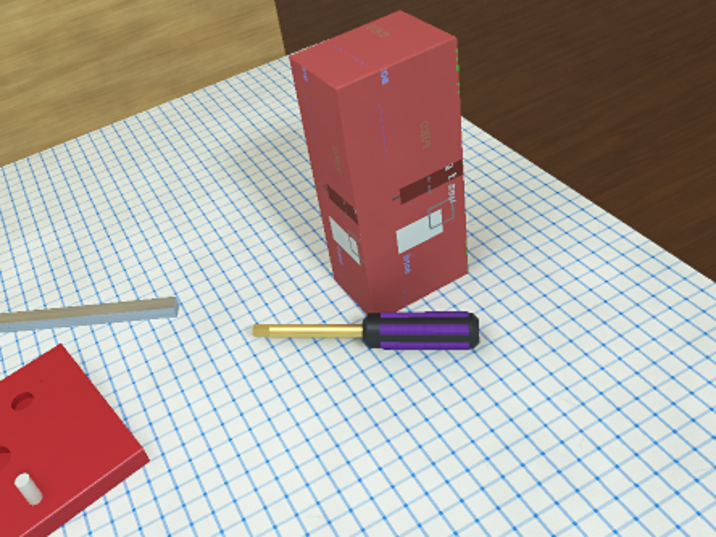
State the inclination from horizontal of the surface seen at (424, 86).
roughly 90 deg
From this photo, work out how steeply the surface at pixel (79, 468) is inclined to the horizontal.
roughly 0 deg
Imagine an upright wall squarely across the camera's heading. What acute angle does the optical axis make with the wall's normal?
roughly 42 deg
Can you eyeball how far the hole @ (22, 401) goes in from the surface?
roughly 0.5 cm
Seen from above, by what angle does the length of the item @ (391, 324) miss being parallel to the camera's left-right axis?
roughly 6 deg
